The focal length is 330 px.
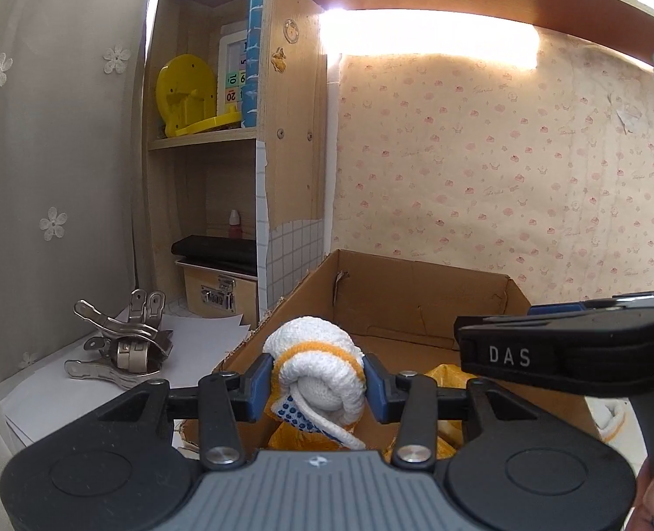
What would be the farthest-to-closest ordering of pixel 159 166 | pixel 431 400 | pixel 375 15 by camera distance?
1. pixel 159 166
2. pixel 375 15
3. pixel 431 400

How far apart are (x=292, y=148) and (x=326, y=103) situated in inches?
4.15

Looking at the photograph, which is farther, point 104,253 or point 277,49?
point 104,253

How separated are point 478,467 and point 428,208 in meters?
0.355

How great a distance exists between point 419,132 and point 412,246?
0.144m

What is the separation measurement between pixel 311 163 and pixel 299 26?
172 millimetres

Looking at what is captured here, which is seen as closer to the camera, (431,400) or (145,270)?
(431,400)

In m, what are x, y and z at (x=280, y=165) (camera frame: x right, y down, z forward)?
(-0.048, -0.105, 0.327)

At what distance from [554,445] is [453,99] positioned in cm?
37.4

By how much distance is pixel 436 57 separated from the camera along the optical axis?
0.316 meters

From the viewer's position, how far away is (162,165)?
407 millimetres

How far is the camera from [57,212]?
0.849 ft

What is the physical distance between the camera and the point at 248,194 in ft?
1.531

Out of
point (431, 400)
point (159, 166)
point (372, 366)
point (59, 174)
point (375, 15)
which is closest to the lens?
point (431, 400)

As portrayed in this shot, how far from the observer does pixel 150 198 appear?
401mm

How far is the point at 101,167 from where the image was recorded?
292 mm

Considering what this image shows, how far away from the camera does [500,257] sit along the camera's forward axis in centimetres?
35.6

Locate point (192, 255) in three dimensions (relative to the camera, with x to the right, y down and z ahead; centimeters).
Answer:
(-18.5, -1.5, 42.3)

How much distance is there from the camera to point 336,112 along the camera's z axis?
0.389 meters

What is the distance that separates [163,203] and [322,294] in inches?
10.57

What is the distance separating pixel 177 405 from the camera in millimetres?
84

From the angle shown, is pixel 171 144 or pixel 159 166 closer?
pixel 171 144

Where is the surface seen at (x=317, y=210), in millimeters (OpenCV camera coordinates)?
(-12, -73, 423)
